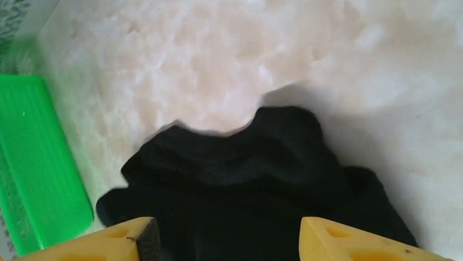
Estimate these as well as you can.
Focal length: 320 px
Does reaching the black t-shirt at (x=251, y=222) mean moving the hand left or right?
(A) left
(B) right
=> B
how far in front of the tool tip is the black t-shirt at (x=251, y=222), along the approach
(A) 19.1 cm
(B) 10.4 cm
=> B
